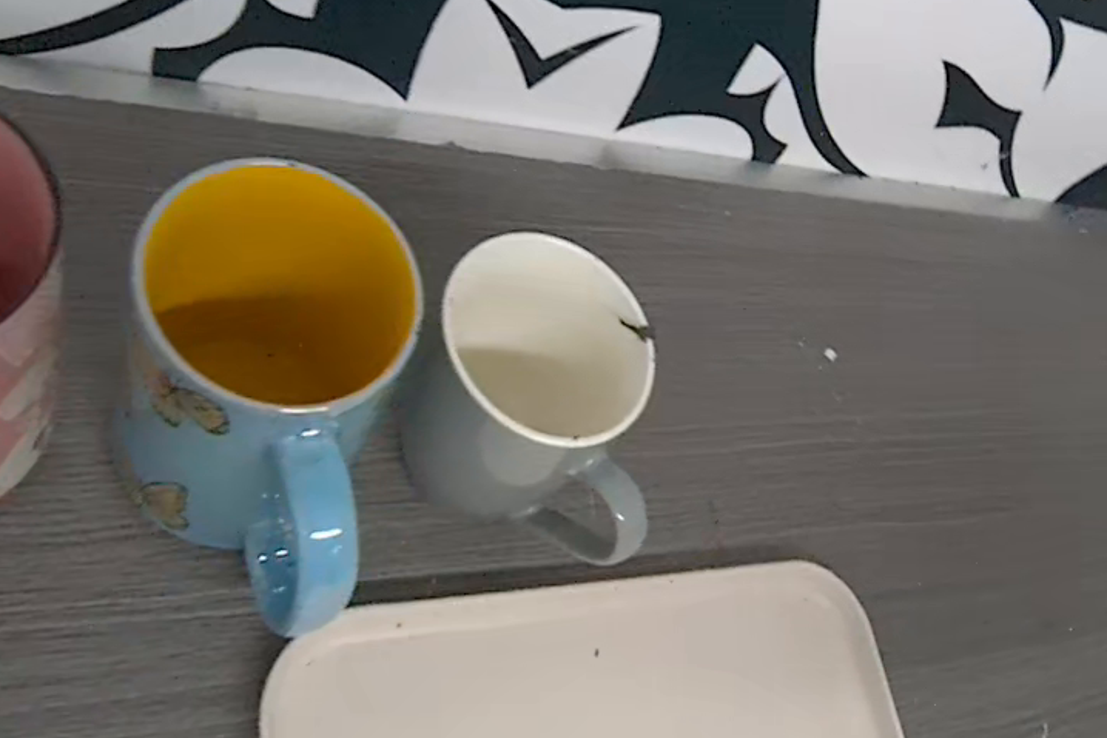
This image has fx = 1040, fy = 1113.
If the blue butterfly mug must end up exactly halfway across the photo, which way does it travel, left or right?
right
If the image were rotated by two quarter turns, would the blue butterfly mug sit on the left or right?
right
